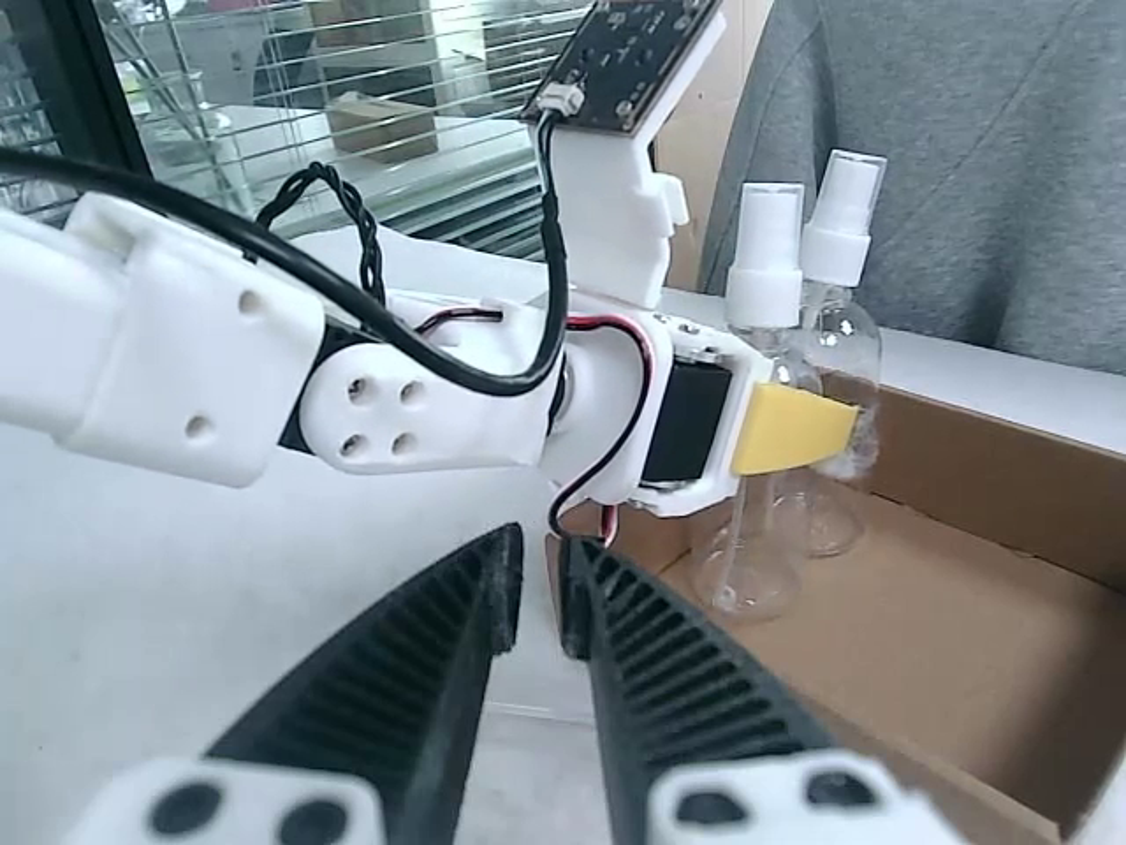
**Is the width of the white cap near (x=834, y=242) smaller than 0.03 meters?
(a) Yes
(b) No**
a

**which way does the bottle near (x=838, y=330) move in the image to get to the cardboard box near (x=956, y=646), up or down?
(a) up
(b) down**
b

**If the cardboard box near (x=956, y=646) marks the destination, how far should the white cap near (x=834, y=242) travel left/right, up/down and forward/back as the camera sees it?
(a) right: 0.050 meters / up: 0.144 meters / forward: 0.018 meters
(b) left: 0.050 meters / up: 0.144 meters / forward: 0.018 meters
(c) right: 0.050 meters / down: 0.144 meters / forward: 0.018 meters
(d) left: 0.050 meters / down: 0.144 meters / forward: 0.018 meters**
c

